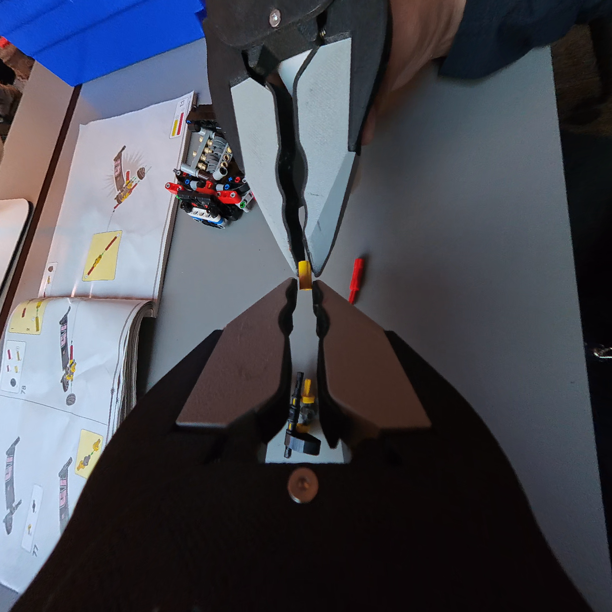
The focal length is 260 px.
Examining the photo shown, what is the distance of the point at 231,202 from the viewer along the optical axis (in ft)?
0.753

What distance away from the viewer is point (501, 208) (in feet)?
0.582

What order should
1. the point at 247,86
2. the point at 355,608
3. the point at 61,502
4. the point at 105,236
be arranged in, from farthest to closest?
the point at 105,236 → the point at 61,502 → the point at 247,86 → the point at 355,608

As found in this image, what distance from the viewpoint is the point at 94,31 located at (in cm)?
32.9

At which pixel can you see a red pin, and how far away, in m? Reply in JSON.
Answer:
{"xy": [356, 280], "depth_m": 0.193}

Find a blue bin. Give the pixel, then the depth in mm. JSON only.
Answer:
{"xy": [99, 36], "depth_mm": 333}

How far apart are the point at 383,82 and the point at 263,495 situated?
0.572 feet

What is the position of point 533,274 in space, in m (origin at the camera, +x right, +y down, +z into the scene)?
(0.145, -0.020, 0.163)

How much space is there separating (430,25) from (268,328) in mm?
187

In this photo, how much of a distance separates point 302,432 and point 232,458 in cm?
13.4

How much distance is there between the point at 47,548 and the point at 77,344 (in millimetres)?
180

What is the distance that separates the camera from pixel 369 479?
0.166 feet

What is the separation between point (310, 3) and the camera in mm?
103

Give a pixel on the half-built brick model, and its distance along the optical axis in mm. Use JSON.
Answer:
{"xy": [208, 185], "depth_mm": 236}

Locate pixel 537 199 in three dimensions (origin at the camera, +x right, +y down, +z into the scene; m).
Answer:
(0.155, -0.071, 0.172)

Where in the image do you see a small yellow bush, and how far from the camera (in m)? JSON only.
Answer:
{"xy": [304, 275], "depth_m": 0.144}

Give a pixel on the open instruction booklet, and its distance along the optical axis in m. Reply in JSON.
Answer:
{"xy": [109, 205], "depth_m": 0.309}

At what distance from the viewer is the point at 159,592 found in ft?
0.125

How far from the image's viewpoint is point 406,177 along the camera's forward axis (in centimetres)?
20.4

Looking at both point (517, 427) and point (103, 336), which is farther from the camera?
point (103, 336)

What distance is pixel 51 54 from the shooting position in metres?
0.361

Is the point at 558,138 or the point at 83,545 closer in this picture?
the point at 83,545
